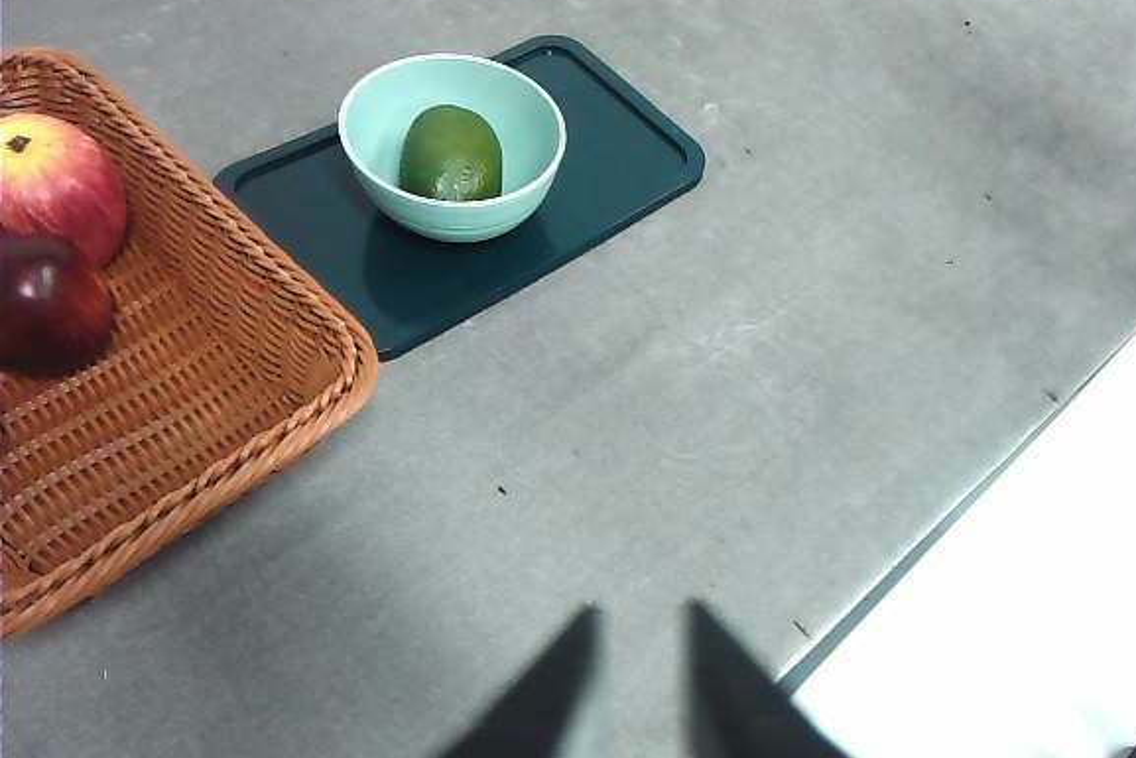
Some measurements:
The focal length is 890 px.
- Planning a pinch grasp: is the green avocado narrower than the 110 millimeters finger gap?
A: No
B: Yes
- B
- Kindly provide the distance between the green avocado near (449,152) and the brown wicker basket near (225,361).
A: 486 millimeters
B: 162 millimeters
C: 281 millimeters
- B
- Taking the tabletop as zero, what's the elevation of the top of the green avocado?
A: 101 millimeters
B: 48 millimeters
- B
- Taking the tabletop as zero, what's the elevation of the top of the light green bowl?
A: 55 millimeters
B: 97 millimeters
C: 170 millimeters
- A
